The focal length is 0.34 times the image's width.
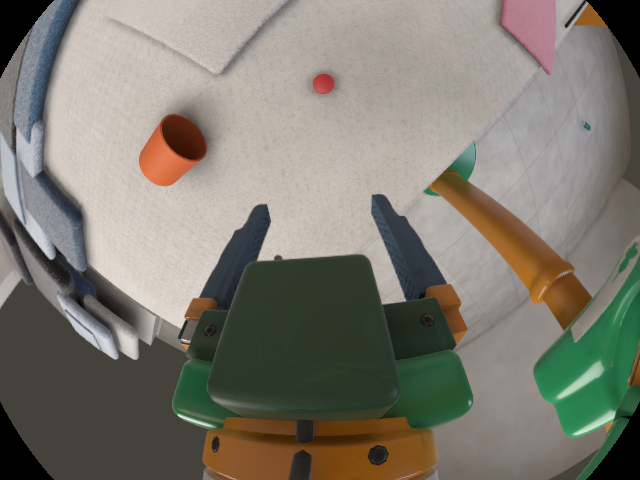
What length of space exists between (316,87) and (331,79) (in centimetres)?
1.9

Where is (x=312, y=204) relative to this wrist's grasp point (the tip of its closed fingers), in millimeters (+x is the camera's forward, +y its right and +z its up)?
(120, -10, 22)

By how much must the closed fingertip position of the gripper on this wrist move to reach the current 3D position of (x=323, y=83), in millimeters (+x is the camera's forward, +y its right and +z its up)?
(22, 4, 142)

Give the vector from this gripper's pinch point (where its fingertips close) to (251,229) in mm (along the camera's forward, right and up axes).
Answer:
(-35, -43, -18)

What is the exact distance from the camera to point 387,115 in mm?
219

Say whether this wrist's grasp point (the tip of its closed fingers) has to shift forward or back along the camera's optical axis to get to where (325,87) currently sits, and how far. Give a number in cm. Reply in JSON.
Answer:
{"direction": "forward", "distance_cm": 2.6}

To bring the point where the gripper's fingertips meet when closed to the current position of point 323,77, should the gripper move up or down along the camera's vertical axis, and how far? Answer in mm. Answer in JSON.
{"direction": "up", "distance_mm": 150}

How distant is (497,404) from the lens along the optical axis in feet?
4.24

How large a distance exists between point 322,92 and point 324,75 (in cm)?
2.0

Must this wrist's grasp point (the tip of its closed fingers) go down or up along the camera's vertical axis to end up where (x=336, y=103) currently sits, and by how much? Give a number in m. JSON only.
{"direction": "up", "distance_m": 0.131}

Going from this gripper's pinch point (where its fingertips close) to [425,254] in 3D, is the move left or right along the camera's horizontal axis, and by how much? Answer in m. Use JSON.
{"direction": "right", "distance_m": 0.051}

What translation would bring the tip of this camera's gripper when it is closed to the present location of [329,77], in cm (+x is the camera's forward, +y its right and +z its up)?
(2.1, 1.0, 15.1)

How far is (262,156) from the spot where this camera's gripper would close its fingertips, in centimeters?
13.3

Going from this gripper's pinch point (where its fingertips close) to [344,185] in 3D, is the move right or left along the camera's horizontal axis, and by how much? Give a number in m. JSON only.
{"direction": "right", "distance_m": 0.032}

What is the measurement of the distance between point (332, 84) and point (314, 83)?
0.02m

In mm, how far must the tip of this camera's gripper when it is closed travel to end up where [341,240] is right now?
158

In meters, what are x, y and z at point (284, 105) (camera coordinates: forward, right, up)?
(0.213, -0.041, 0.155)

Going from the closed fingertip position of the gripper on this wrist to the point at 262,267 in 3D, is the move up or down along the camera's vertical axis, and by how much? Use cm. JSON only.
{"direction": "down", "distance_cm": 3.2}

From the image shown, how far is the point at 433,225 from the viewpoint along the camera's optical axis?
3.745 ft

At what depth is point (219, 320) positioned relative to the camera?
0.205ft
